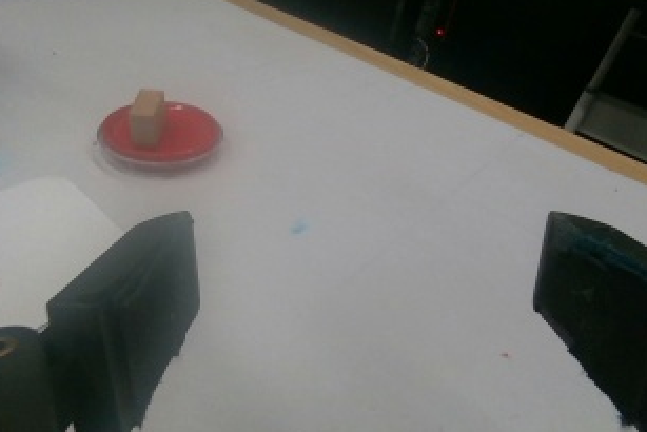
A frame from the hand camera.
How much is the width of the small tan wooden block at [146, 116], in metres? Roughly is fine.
0.02 metres.
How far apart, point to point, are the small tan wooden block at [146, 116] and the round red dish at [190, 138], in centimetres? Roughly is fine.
4 centimetres.
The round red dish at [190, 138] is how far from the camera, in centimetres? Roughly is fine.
31 centimetres.
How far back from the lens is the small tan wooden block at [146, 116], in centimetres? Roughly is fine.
27 centimetres.
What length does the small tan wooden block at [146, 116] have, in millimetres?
38 millimetres.
